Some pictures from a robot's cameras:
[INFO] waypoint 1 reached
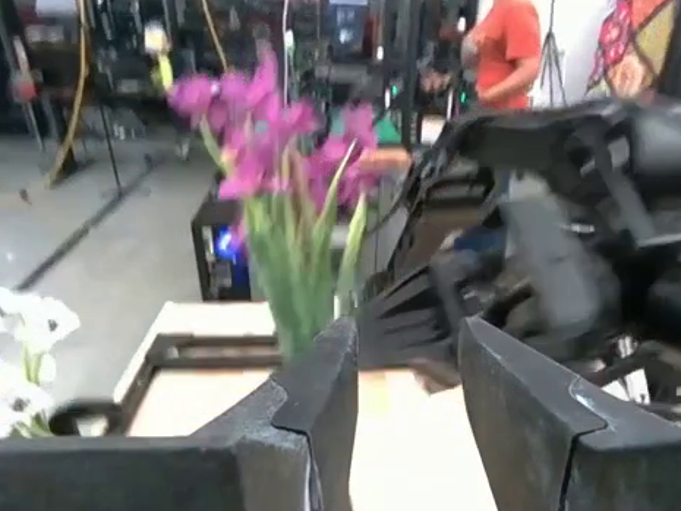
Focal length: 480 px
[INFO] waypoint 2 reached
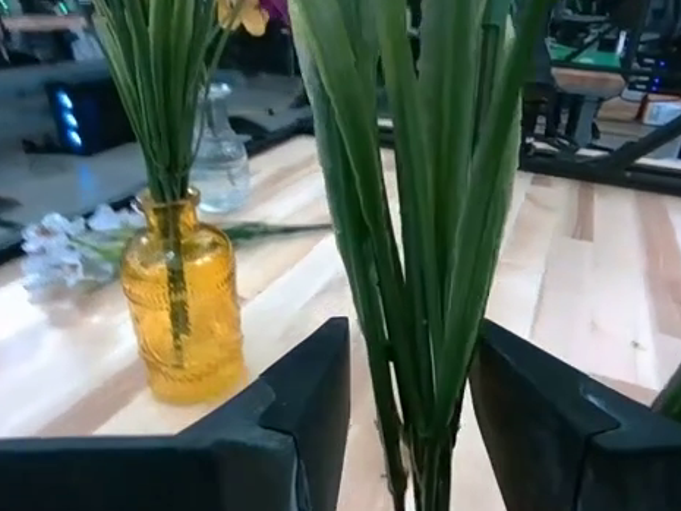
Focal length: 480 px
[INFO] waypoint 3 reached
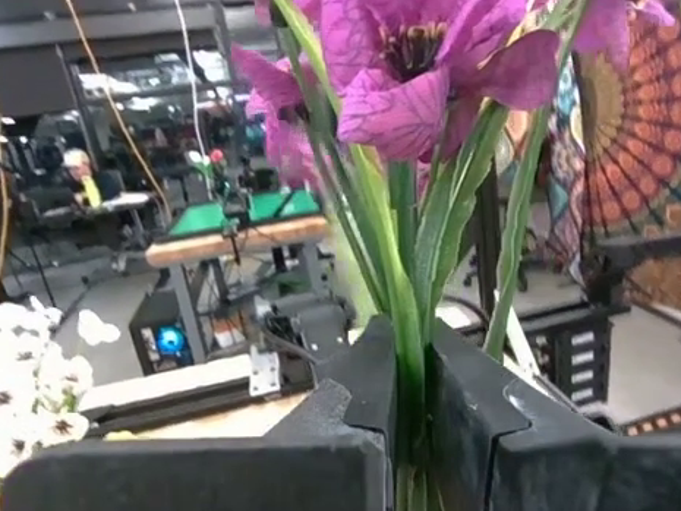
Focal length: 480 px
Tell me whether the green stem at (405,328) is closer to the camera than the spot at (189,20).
yep
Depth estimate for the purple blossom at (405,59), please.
The purple blossom at (405,59) is at a depth of 0.09 metres.
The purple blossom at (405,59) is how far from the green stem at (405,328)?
The segment joining the green stem at (405,328) and the purple blossom at (405,59) has a length of 0.05 metres.
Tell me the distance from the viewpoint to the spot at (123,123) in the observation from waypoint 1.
The spot at (123,123) in the observation from waypoint 1 sits 3.85 metres from the camera.
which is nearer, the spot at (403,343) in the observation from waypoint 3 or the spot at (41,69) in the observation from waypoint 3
Between the spot at (41,69) in the observation from waypoint 3 and the spot at (403,343) in the observation from waypoint 3, the nearer to the camera turns out to be the spot at (403,343) in the observation from waypoint 3.
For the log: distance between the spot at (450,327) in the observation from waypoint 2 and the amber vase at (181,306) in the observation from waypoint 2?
The 3D distance between the spot at (450,327) in the observation from waypoint 2 and the amber vase at (181,306) in the observation from waypoint 2 comes to 0.22 metres.
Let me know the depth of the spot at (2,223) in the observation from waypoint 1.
The camera is separated from the spot at (2,223) in the observation from waypoint 1 by 3.18 metres.
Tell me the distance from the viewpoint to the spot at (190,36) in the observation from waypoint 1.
Along the camera's viewing axis, the spot at (190,36) in the observation from waypoint 1 is 3.76 metres out.
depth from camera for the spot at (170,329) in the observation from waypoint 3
As far as I can tell, the spot at (170,329) in the observation from waypoint 3 is 2.20 metres from the camera.
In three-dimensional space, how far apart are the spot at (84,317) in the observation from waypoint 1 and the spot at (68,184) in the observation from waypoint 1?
Straight-line distance, the spot at (84,317) in the observation from waypoint 1 to the spot at (68,184) in the observation from waypoint 1: 1.95 metres.
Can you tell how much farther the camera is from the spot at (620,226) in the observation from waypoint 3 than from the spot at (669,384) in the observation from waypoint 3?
Taking the spot at (669,384) in the observation from waypoint 3 as the reference, the spot at (620,226) in the observation from waypoint 3 is farther away by 0.67 metres.
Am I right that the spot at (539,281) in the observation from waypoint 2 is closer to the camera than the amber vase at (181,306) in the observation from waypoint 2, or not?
nope
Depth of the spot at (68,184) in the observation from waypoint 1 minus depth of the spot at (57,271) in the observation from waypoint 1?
Compared with the spot at (57,271) in the observation from waypoint 1, the spot at (68,184) in the observation from waypoint 1 is farther from the lens by 1.12 metres.
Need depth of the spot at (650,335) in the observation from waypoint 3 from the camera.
The camera is separated from the spot at (650,335) in the observation from waypoint 3 by 2.37 metres.
